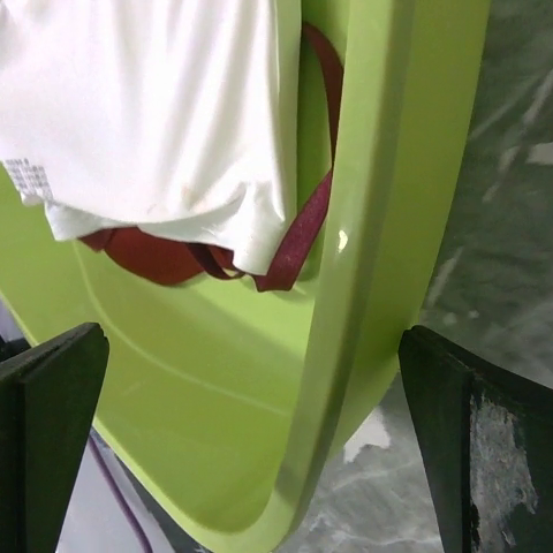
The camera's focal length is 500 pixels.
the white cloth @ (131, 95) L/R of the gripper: Left
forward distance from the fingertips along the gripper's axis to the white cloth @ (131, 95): 9.9 centimeters
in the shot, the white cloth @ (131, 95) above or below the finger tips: Above
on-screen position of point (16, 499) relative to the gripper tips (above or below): Below
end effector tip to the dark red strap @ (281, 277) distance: 5.6 centimeters
